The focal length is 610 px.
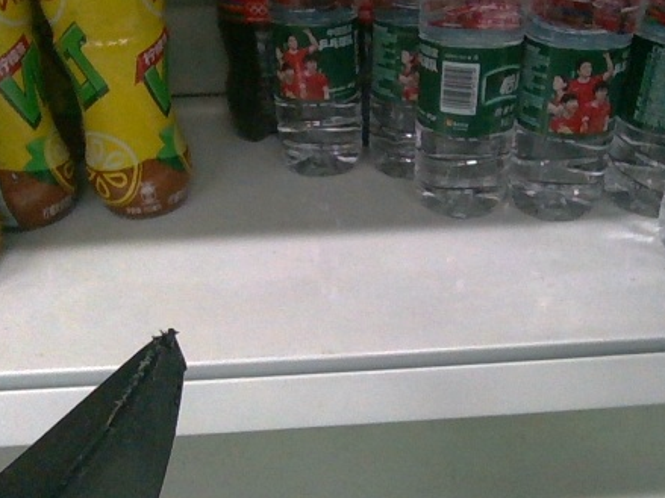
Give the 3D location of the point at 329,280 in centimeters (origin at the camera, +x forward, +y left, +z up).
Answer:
(34.9, 0.1, -1.8)

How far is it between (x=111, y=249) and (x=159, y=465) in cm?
31.4

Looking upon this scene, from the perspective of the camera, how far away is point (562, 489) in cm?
50.4

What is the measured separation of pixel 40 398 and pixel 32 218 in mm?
151

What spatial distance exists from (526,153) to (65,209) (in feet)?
1.00

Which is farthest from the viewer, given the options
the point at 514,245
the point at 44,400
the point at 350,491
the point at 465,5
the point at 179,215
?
the point at 350,491

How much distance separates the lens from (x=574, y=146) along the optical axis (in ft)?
1.17

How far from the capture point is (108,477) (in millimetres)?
78

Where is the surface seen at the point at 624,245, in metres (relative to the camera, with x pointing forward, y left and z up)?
(0.363, -0.181, 0.002)

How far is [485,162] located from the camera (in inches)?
14.81

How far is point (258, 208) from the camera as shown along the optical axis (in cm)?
42.4

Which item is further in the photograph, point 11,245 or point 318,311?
point 11,245

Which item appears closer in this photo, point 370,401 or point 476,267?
point 370,401

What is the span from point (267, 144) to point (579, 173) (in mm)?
255

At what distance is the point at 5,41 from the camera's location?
34.6cm

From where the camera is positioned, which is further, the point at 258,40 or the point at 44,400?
the point at 258,40

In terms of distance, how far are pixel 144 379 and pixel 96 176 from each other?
0.34m

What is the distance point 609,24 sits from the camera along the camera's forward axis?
0.32m

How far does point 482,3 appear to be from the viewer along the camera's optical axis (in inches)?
12.75

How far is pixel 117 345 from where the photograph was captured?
1.024 ft

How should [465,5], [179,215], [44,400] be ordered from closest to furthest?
[44,400], [465,5], [179,215]

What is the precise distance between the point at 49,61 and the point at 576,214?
13.86 inches

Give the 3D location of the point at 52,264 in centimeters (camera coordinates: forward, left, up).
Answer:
(37.5, 16.7, -0.9)
